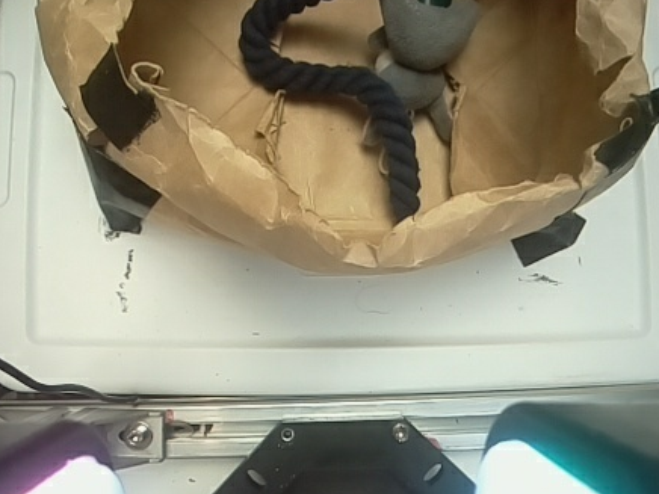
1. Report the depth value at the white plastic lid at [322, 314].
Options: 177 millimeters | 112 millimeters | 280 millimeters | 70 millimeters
280 millimeters
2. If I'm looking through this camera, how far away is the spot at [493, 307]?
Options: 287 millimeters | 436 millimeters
287 millimeters
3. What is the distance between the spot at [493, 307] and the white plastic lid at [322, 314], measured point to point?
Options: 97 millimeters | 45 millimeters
97 millimeters
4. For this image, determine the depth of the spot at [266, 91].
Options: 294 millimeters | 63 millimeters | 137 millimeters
294 millimeters
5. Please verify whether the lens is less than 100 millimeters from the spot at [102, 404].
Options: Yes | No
No
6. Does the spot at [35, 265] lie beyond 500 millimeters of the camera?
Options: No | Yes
No
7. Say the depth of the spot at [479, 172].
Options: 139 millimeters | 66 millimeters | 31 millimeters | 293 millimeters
293 millimeters
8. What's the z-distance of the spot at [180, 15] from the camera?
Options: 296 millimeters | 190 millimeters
296 millimeters
